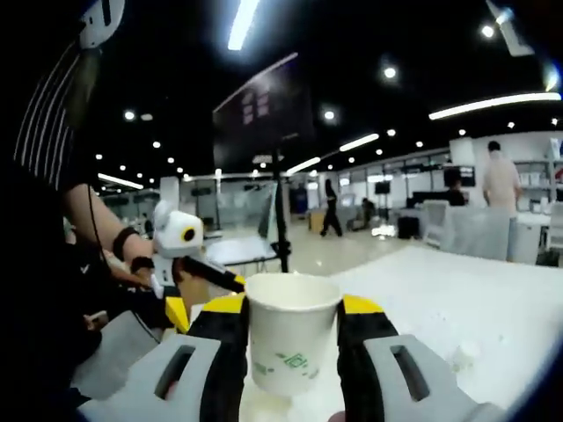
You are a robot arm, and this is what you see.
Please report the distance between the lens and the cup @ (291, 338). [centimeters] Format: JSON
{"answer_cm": 8.0}
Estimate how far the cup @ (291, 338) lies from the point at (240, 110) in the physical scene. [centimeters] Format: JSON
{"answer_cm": 84.3}
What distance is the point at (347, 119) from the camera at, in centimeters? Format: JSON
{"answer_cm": 353.5}
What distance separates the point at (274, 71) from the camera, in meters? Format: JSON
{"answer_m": 0.543}
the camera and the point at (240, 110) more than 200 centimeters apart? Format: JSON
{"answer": false}
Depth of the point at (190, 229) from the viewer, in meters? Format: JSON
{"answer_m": 0.247}
